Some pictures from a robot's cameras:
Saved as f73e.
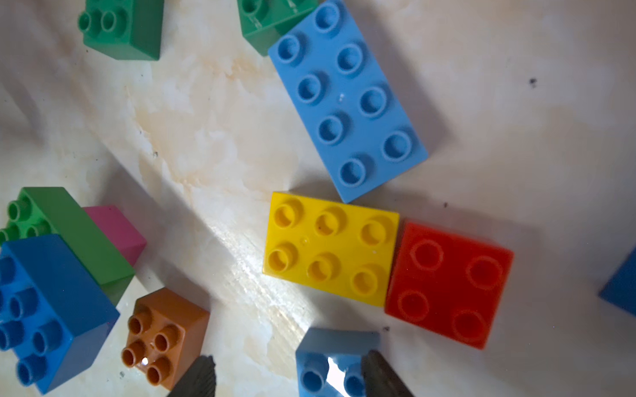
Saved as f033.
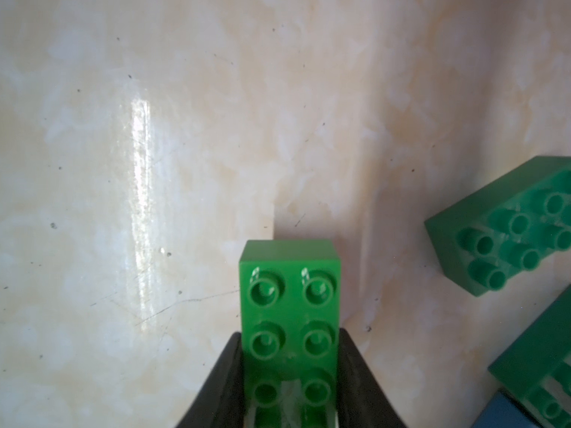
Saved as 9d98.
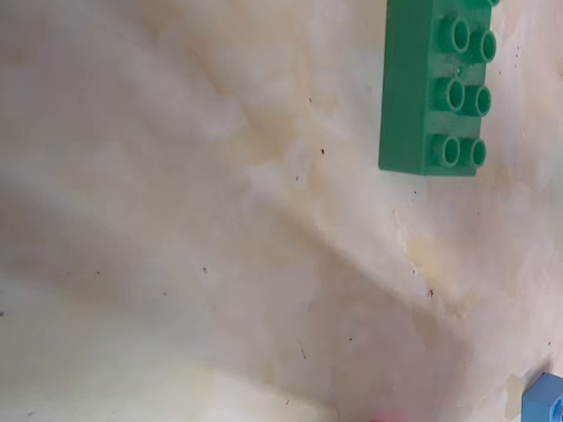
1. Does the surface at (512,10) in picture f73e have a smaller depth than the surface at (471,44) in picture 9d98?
Yes.
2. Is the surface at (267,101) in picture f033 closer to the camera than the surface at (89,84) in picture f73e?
Yes.
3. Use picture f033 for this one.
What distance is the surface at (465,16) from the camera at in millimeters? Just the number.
104
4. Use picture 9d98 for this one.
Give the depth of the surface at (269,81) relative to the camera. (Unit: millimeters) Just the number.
140
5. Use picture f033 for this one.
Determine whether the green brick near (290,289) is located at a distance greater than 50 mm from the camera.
Yes.
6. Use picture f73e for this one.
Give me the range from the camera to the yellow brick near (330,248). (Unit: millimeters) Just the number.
109
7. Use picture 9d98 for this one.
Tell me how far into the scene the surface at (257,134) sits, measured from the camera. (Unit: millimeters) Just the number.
140
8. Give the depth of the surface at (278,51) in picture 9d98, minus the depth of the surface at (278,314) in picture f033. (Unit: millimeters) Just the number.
61
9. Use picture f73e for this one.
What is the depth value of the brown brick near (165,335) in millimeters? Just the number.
123
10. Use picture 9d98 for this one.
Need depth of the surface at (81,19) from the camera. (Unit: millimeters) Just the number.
116
